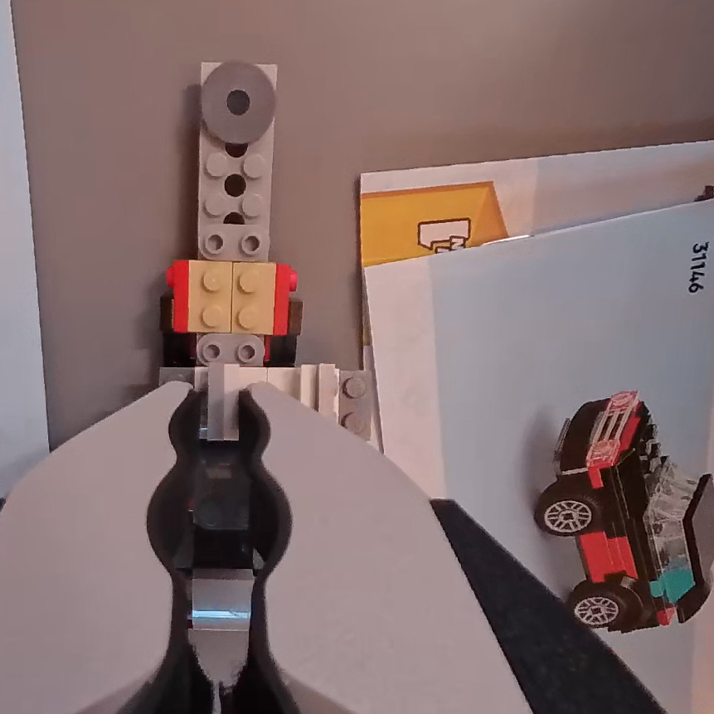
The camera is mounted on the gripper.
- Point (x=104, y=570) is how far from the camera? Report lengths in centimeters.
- 7.6 centimetres
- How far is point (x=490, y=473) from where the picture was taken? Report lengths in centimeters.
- 19.0 centimetres
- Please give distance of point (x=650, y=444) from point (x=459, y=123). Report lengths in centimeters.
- 9.9 centimetres
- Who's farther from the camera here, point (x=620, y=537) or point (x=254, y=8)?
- point (x=620, y=537)
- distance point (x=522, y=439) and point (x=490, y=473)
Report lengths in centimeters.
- 1.2 centimetres
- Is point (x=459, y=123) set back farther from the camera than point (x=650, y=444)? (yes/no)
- no
